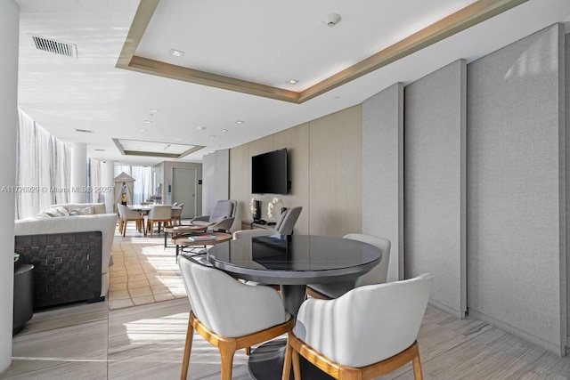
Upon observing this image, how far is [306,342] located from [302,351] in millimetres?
48

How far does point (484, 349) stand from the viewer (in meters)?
2.23

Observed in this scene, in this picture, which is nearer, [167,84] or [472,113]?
[472,113]

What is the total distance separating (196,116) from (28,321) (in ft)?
11.4

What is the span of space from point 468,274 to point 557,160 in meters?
1.24

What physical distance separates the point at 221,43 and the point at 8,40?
61.5 inches

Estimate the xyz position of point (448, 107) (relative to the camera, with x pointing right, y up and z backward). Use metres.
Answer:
(1.62, 0.82, -2.89)

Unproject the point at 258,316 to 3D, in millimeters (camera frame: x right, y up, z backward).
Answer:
(-130, -627, -1445)

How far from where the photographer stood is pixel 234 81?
3.65 m

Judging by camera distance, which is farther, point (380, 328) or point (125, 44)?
point (125, 44)

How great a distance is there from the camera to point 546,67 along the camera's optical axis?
7.38 ft

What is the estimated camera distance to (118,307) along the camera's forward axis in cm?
296

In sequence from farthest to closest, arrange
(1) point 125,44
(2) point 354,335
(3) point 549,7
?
(1) point 125,44 > (3) point 549,7 > (2) point 354,335

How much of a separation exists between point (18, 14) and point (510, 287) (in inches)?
167

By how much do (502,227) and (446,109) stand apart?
1.22 metres

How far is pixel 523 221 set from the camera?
238cm

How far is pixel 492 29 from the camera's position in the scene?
2.29m

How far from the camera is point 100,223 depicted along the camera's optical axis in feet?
10.1

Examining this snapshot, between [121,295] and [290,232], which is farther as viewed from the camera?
[290,232]

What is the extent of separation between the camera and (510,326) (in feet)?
8.05

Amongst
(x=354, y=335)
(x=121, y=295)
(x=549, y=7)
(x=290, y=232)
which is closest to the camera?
(x=354, y=335)

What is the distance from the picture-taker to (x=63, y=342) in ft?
7.49

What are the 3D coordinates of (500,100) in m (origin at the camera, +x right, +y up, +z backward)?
(1.90, 0.79, -2.57)
